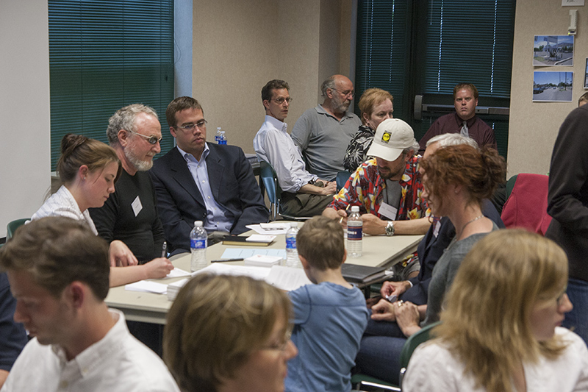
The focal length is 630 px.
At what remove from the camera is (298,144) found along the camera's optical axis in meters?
6.30

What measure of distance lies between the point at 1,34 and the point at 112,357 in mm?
3300

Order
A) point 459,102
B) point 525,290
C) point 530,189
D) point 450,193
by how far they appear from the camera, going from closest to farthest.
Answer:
point 525,290
point 450,193
point 530,189
point 459,102

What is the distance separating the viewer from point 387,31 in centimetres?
796

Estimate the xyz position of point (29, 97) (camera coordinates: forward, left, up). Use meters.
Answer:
(4.14, 1.74, 0.65)

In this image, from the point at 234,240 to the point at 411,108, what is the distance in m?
5.04

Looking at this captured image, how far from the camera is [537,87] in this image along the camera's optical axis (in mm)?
6820

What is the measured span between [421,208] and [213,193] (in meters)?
1.43

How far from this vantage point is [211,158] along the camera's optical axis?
437 centimetres

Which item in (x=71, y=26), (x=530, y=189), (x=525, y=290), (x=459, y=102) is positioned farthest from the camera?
(x=459, y=102)

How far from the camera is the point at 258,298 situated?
3.57 feet

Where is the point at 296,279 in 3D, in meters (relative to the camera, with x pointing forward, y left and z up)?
(2.69, -0.01, -0.36)

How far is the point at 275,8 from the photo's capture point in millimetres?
7609

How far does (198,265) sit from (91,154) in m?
0.70

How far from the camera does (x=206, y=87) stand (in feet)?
21.3

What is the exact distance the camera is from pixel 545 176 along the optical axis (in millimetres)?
3711

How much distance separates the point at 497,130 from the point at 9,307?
6.73m

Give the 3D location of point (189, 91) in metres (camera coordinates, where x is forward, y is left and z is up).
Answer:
(6.34, 1.05, 1.05)

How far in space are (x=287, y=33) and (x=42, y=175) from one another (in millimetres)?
4189

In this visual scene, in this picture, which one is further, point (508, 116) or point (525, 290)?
point (508, 116)

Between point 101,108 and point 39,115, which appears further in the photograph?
point 101,108

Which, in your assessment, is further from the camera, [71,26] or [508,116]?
[508,116]

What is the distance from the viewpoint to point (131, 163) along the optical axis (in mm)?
3645
